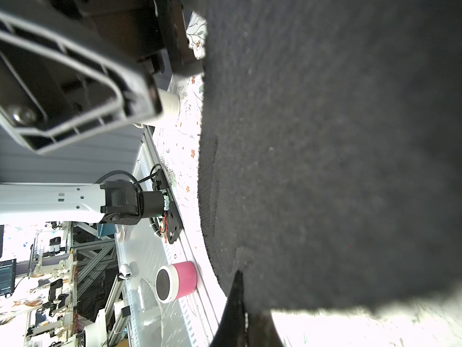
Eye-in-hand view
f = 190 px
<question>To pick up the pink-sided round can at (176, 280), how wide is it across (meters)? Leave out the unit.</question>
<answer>0.084</answer>
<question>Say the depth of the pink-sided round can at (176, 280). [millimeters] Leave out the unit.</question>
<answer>373</answer>
